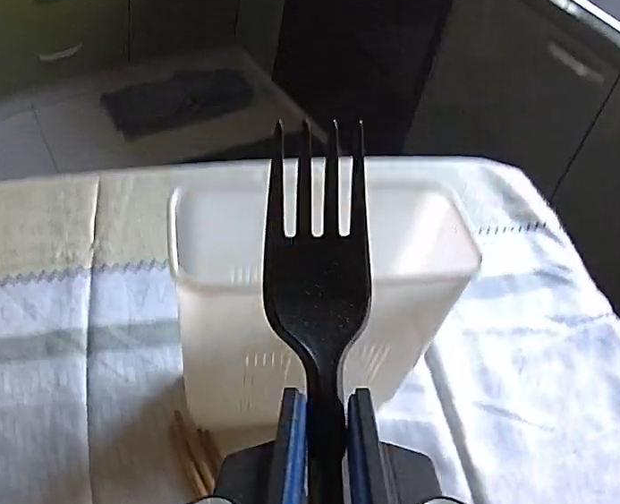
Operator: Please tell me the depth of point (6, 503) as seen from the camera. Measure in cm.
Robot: 27.5
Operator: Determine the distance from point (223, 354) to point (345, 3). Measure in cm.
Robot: 128.1
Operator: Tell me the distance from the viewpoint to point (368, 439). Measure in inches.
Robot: 3.9
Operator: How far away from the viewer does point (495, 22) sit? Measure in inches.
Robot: 38.6
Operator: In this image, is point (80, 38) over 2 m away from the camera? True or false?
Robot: False.
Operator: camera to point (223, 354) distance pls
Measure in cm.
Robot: 26.2
